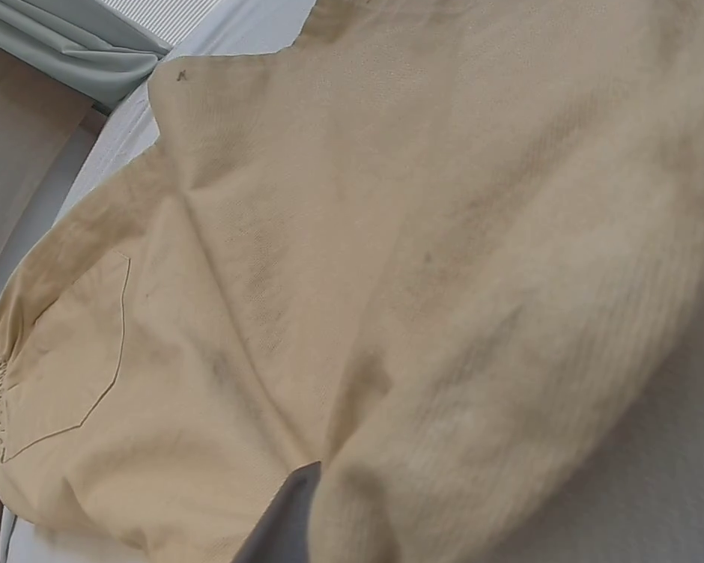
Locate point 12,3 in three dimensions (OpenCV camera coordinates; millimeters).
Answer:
(-961, -790, 703)

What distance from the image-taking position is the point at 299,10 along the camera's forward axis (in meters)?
0.30

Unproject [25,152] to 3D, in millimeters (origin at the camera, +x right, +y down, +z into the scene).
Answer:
(-947, -370, 870)

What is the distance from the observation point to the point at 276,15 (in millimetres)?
349

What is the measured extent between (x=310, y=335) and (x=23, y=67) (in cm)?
147.1

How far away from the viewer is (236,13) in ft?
1.75

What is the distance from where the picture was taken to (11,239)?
78.9 cm

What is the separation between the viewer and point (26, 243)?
0.82 metres

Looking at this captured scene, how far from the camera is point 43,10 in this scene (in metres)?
0.77

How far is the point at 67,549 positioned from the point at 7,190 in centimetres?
107.2

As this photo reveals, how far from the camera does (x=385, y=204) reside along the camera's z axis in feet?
0.41

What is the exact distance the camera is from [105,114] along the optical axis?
114.4cm

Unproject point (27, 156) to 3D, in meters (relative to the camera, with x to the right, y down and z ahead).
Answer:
(-0.940, -0.359, 0.875)

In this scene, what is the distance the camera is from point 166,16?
1010 millimetres

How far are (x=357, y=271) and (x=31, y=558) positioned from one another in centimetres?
33.6
